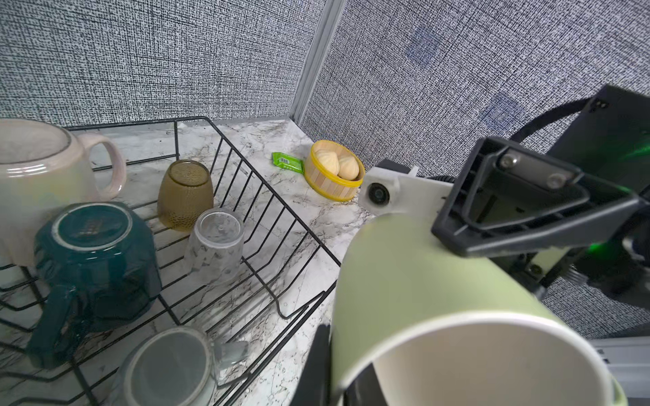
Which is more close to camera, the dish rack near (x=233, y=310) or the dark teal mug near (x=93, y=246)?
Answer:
dark teal mug
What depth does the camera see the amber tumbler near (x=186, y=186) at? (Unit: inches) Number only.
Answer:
11.7
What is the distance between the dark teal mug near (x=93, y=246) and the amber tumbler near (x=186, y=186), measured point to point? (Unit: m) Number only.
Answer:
0.132
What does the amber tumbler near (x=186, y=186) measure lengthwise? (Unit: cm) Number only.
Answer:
9.9
